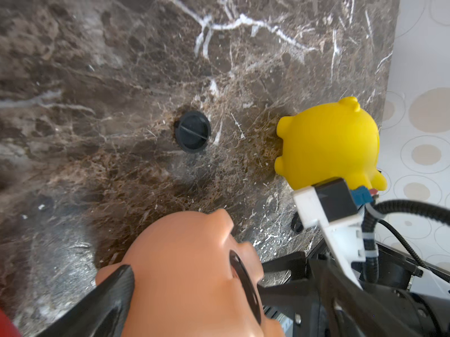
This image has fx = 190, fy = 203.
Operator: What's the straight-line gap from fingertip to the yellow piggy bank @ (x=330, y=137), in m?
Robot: 0.167 meters
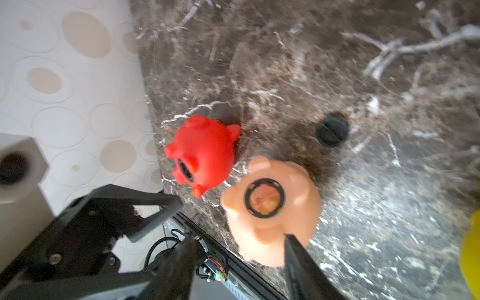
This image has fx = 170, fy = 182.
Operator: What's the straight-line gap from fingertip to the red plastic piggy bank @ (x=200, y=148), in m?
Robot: 0.169 meters
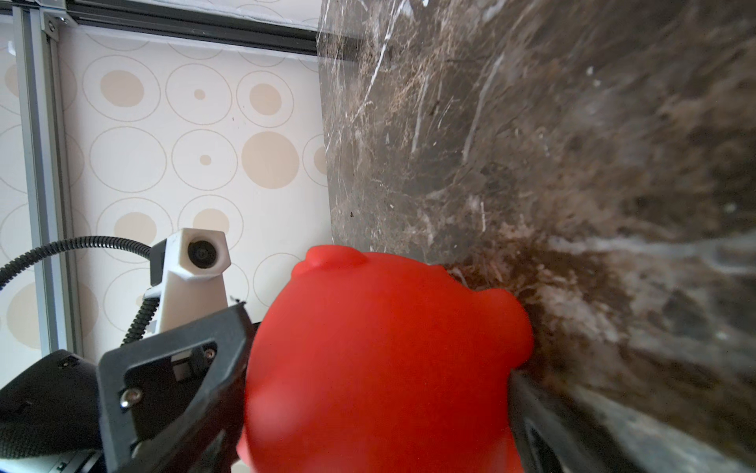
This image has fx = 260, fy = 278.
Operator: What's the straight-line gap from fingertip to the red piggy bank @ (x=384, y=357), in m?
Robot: 0.023 meters
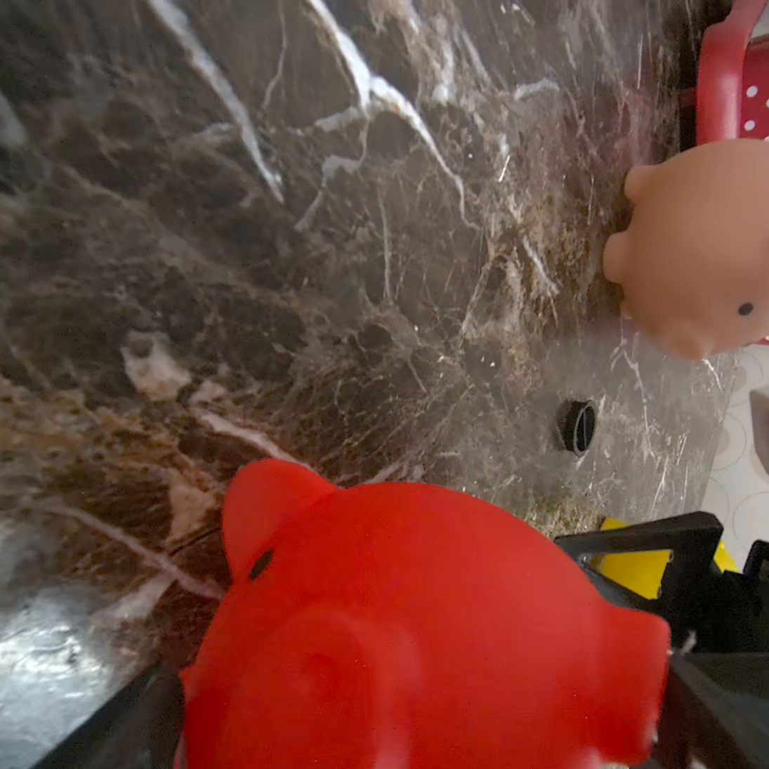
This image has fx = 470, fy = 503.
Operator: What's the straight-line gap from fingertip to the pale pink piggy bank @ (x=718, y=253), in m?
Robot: 0.262 meters
